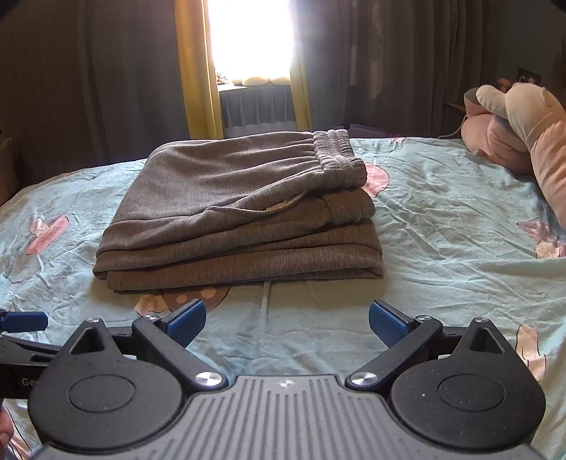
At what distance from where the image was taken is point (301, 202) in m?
0.269

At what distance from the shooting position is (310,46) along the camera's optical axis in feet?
2.958

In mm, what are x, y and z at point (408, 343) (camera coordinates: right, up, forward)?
(38, -33, 73)

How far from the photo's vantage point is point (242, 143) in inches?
14.57

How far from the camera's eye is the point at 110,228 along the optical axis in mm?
263

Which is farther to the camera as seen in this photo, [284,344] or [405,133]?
[405,133]

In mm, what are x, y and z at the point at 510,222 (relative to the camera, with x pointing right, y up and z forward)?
(348, 29, 303)

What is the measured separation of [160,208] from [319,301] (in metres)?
0.208

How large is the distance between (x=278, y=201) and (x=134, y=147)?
44.88 inches

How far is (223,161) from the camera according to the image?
1.171 feet

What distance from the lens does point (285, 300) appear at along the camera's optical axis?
9.16 inches

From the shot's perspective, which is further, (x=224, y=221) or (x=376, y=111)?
(x=376, y=111)

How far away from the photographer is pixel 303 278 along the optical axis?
249 mm

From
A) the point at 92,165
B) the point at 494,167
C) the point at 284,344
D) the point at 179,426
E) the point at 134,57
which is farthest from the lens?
the point at 92,165

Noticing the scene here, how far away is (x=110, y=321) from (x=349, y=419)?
0.838 ft

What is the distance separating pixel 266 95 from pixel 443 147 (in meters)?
0.900

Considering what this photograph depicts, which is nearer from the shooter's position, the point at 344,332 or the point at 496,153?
the point at 344,332

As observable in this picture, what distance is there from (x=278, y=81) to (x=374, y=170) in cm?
90.6

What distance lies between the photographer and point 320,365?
183 mm

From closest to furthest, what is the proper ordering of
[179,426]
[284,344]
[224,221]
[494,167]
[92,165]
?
[179,426] < [284,344] < [224,221] < [494,167] < [92,165]

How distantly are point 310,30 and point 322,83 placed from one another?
25.9cm

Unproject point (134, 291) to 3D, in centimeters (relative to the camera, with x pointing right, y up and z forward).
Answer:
(-16.3, -5.5, 24.5)

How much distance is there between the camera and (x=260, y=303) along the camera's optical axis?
0.230 metres
